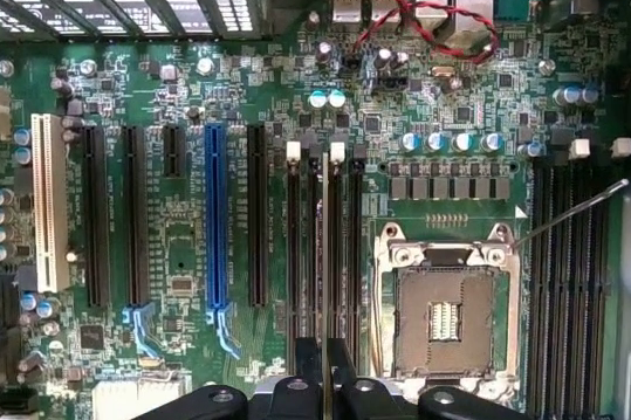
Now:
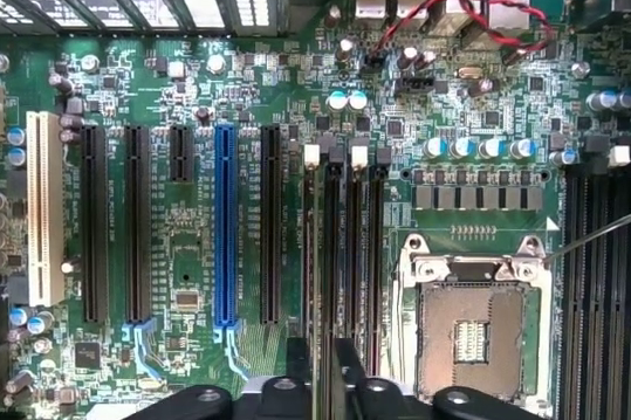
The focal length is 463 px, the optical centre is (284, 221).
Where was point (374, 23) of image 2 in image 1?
[351, 27]
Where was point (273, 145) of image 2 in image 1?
[258, 142]
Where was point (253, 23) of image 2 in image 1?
[238, 29]
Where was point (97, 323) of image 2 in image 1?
[100, 307]
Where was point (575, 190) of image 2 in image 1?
[541, 180]
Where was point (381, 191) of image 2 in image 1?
[359, 183]
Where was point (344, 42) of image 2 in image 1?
[323, 45]
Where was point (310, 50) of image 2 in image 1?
[293, 52]
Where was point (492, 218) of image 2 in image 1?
[464, 207]
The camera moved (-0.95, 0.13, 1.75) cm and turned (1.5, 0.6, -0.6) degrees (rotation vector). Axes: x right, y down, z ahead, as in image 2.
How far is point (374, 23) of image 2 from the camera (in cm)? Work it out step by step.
Same point in image 1: (351, 27)
Lens distortion: small
Without the rotation = (351, 27) rotated by (-1.5, -0.6, 0.6) degrees = (347, 42)
Parallax in x = 347 - 374 = -27 px
Pixels from centre = 347 - 284 = 63 px
Depth = (focal length * move right - pixels from centre * move ahead) / parallax = (463 * (-0.95) - 63 * 1.75) / (-27) = (-439.85 - 110.25) / (-27) = -550.1 / (-27) = 20.4 cm
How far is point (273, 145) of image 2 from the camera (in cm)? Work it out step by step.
Same point in image 1: (258, 142)
Lens distortion: small
Without the rotation = (258, 142) rotated by (-1.5, -0.6, 0.6) degrees = (254, 154)
Parallax in x = 254 - 273 = -19 px
Pixels from centre = 254 - 284 = -30 px
Depth = (focal length * move right - pixels from centre * move ahead) / parallax = (463 * (-0.95) - (-30) * 1.75) / (-19) = (-439.85 - (-52.5)) / (-19) = -387.35 / (-19) = 20.4 cm
